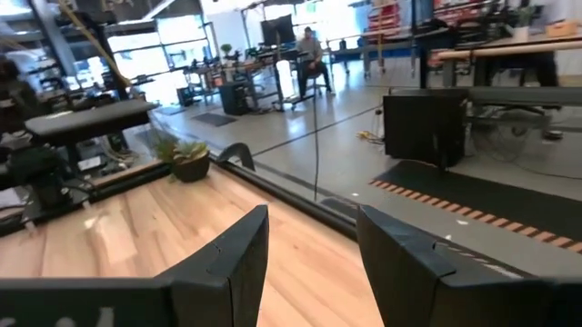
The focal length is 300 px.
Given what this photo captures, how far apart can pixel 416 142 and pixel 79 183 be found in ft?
7.540

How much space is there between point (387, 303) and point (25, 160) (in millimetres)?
774

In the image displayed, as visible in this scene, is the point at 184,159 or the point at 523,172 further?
the point at 523,172

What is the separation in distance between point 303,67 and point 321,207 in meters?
4.691

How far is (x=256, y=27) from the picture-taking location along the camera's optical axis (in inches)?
197.11

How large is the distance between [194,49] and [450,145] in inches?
171.00

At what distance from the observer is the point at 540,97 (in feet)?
6.392

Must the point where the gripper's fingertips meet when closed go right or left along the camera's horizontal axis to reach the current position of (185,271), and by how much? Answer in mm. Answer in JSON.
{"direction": "left", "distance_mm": 32}

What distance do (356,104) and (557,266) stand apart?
11.469ft

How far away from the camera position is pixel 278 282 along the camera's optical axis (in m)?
0.376

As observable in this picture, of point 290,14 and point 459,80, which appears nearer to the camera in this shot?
point 459,80

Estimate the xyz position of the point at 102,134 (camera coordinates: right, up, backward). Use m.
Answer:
(-0.640, 0.104, -1.012)

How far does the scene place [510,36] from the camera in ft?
7.633

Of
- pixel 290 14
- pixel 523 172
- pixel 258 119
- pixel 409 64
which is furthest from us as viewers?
pixel 409 64

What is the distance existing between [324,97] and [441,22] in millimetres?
2805

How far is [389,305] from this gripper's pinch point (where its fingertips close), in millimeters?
38

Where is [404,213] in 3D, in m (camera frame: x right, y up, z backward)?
(0.726, -0.300, -1.858)

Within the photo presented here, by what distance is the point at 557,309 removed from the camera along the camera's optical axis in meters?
0.038

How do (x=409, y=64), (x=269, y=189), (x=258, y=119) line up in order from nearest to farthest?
(x=269, y=189)
(x=258, y=119)
(x=409, y=64)

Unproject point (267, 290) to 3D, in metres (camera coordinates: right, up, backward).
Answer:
(-0.026, -0.155, -0.366)

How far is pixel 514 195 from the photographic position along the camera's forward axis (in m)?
1.820

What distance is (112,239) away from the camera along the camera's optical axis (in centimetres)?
53.9

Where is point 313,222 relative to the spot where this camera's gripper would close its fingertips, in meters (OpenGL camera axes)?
(0.030, -0.075, -0.373)

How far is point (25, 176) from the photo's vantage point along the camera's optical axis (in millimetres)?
610

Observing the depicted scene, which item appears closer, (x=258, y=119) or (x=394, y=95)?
(x=394, y=95)

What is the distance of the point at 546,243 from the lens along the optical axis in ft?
4.701

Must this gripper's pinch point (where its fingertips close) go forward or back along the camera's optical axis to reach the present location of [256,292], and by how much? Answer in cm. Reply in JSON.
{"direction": "back", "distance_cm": 2.4}
